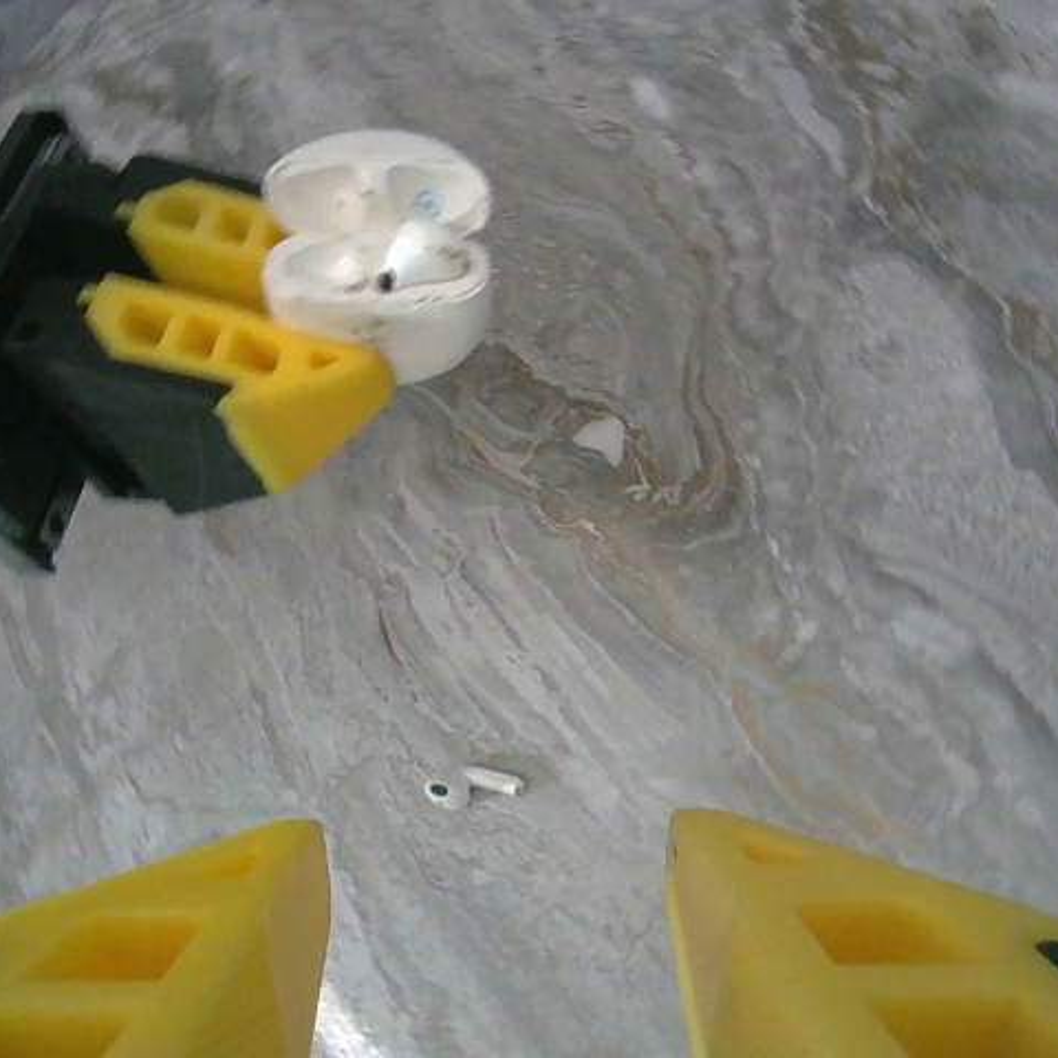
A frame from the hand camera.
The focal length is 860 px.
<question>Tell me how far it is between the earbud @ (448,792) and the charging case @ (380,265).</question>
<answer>A straight line from the earbud @ (448,792) to the charging case @ (380,265) would be 7.2 inches long.</answer>
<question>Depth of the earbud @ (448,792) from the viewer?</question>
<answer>The distance from the camera to the earbud @ (448,792) is 11.3 inches.</answer>
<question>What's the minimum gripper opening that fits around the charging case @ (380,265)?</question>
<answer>From the image, the width of the charging case @ (380,265) is estimated at 1.8 inches.</answer>
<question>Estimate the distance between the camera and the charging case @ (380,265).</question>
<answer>The depth at the charging case @ (380,265) is 6.8 inches.</answer>
